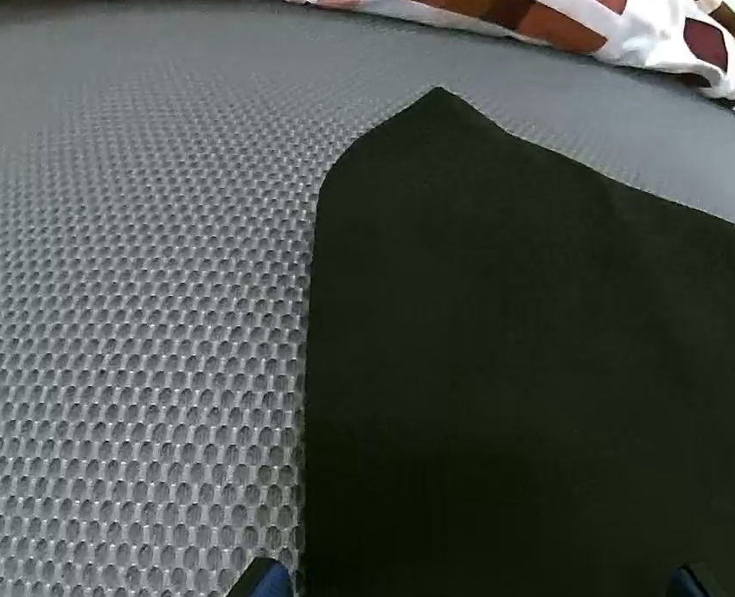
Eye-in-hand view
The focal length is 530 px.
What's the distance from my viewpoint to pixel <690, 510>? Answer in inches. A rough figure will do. 4 in.
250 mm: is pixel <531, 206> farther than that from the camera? No
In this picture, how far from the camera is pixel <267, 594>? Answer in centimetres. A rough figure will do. Approximately 9 cm.
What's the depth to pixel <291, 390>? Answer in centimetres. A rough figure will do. About 14 cm from the camera.
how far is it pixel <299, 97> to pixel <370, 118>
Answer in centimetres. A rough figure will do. Just about 4 cm.
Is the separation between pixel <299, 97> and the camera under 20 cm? No
